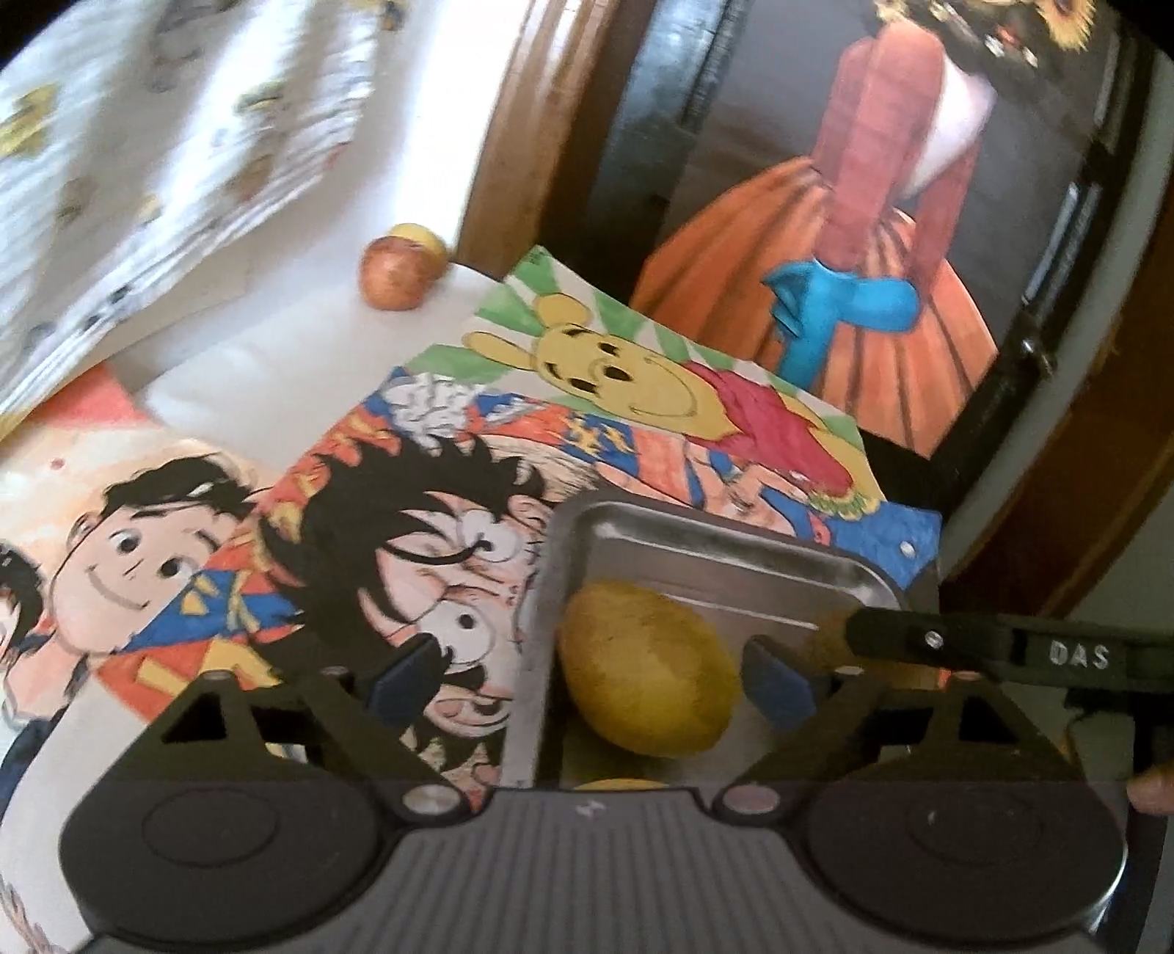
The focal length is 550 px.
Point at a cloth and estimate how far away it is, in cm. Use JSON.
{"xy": [210, 153], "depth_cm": 18.4}
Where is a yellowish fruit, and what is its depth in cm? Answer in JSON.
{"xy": [650, 674], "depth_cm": 15.9}
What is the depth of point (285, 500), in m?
0.218
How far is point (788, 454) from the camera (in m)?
0.417
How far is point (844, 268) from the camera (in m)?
0.660
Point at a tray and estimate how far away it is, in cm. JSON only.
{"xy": [752, 581], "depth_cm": 27.2}
